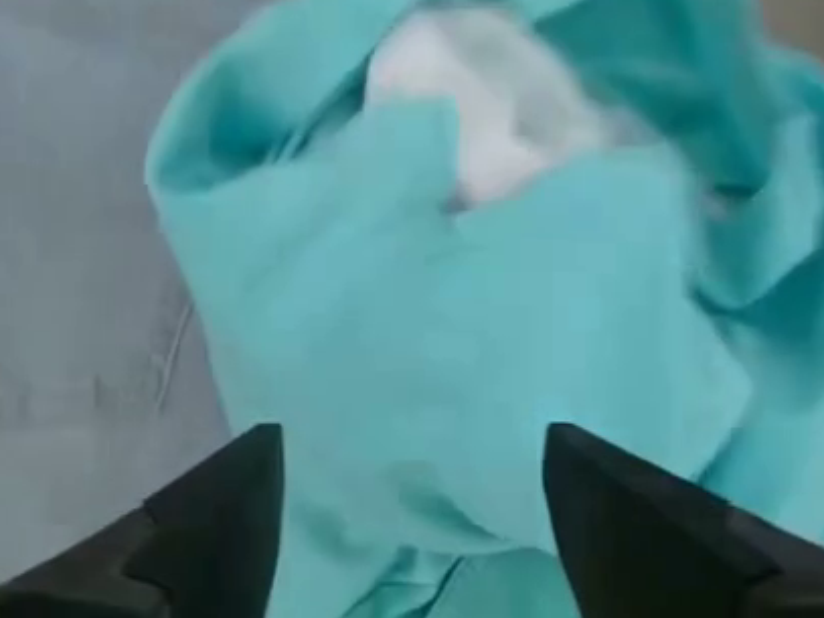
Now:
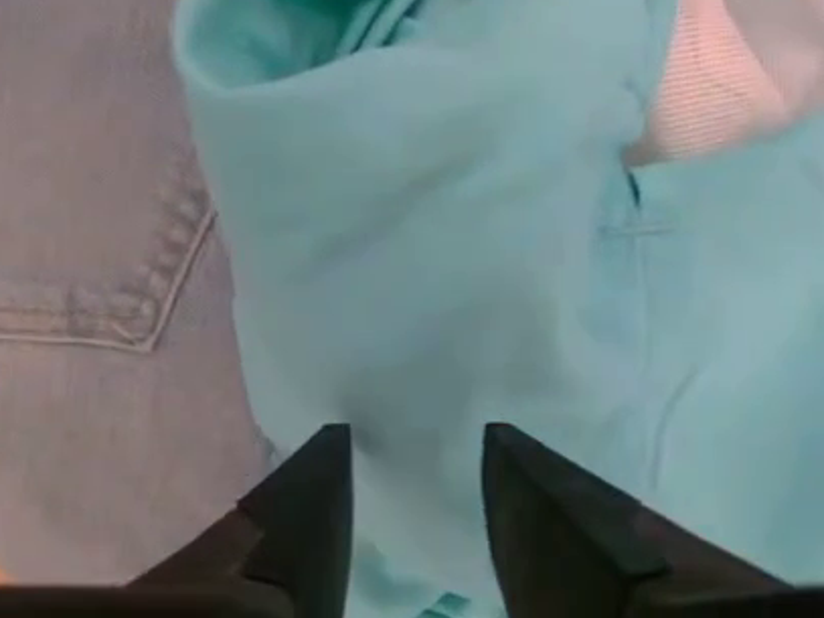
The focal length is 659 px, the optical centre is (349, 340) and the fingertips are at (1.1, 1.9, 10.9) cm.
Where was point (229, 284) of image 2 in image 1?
[206, 345]
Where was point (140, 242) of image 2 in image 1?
[143, 331]
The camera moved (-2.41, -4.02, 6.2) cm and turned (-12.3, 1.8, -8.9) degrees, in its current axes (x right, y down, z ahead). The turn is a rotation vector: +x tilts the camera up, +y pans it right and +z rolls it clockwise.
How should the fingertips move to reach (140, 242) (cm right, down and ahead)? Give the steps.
Match in image 1: (143, 331)
Lens distortion: small
Corrected for the turn = (143, 331) rotated by (12.3, -1.8, 8.9) degrees = (128, 151)
Parallax in y = 151 − 242 = -91 px
Pixels from centre = 151 − 340 = -189 px
Depth = (focal length × move down − pixels from centre × move ahead) ÷ parallax = (659 × (-4.02) − (-189) × 6.2) ÷ (-91) = (-2649.18 − (-1171.8)) ÷ (-91) = -1477.38 ÷ (-91) = 16.2 cm
Right of the camera = (x − centre x) × depth ÷ focal length = (140 − 349) × 16.2 ÷ 659 = -5.1 cm
Down from the camera = (y − centre y) × depth ÷ focal length = (242 − 340) × 16.2 ÷ 659 = -2.4 cm
From the fingertips = (right, down, depth) − fingertips = (-5.1, -2.4, 16.2) − (1.1, 1.9, 10.9) = (-6.2, -4.3, 5.3) cm
Would closing now pinch that exact spot? no
